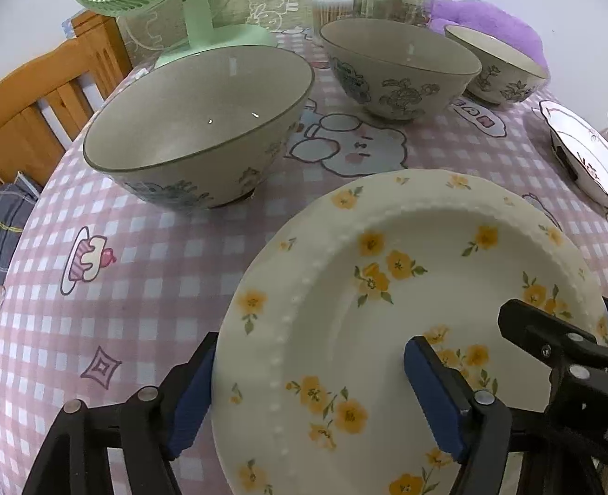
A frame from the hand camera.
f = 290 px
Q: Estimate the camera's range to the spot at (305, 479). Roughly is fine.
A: The spot at (305, 479) sits about 0.08 metres away.
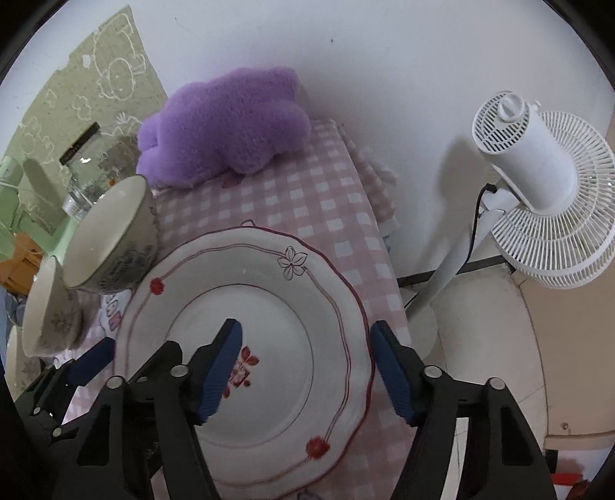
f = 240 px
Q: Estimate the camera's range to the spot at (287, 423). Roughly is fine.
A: The spot at (287, 423) sits about 0.12 metres away.
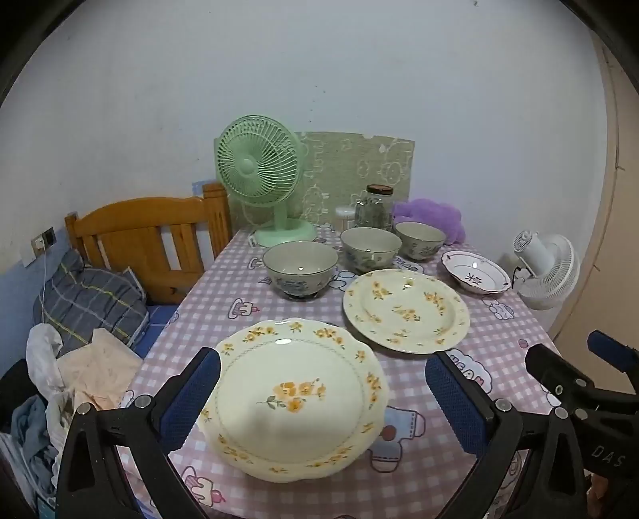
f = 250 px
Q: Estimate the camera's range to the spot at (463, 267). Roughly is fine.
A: The spot at (463, 267) sits about 0.52 metres away.
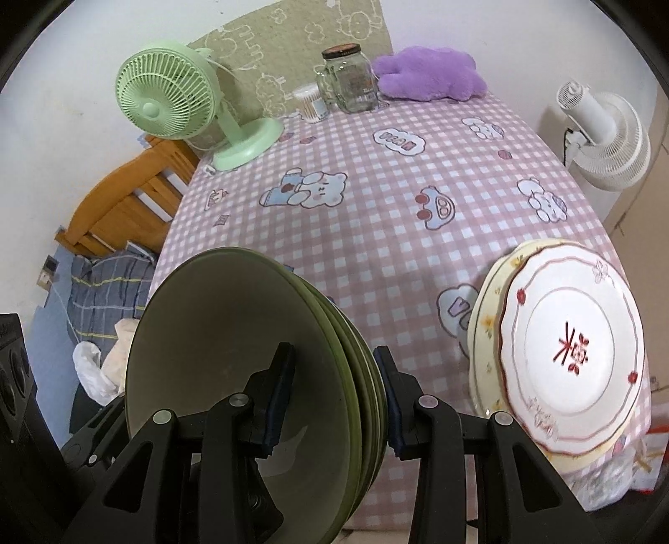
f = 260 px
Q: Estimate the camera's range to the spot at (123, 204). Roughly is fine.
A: The spot at (123, 204) sits about 0.64 metres away.
